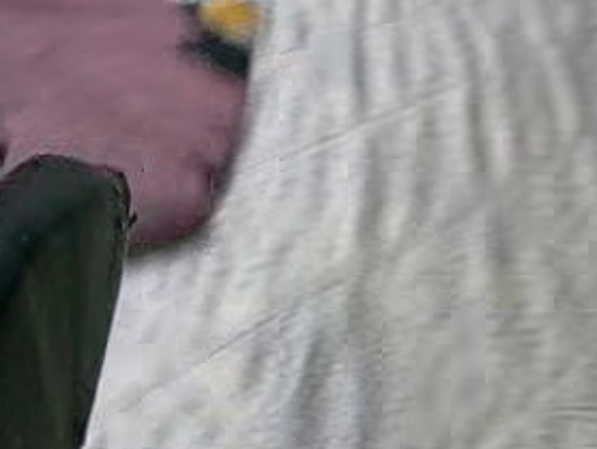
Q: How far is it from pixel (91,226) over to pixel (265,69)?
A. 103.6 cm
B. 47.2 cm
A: B
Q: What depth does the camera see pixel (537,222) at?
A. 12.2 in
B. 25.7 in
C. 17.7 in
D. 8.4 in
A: C
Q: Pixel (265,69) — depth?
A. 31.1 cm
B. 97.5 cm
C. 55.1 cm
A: C
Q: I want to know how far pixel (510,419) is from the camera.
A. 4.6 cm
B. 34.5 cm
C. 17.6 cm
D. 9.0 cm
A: B
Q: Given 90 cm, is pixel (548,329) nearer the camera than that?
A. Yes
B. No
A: A
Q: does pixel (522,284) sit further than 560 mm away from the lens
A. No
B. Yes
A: A
